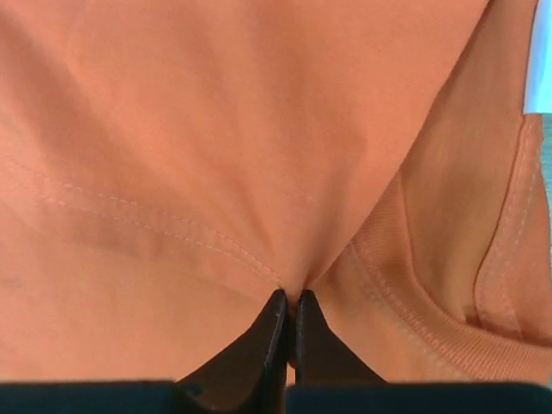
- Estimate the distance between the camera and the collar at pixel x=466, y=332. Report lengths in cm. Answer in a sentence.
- The estimated depth of the collar at pixel x=466, y=332 from the camera is 15 cm.
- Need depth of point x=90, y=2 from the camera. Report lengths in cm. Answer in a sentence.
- In this image, the depth of point x=90, y=2 is roughly 15 cm.
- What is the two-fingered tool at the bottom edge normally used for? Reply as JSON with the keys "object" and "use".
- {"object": "gripper", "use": "grasping and holding things"}
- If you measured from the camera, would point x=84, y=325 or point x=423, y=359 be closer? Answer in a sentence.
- Looking at point x=84, y=325 and point x=423, y=359, the camera sits closer to point x=423, y=359.
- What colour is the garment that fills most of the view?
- The garment is orange.
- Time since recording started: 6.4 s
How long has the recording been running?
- 6.4 seconds
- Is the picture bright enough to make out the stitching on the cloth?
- Yes, the lighting is bright enough that the lines of stitching can be seen.
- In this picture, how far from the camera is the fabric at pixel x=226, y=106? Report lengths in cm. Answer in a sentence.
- From the look of it, the fabric at pixel x=226, y=106 is 15 cm from the camera.
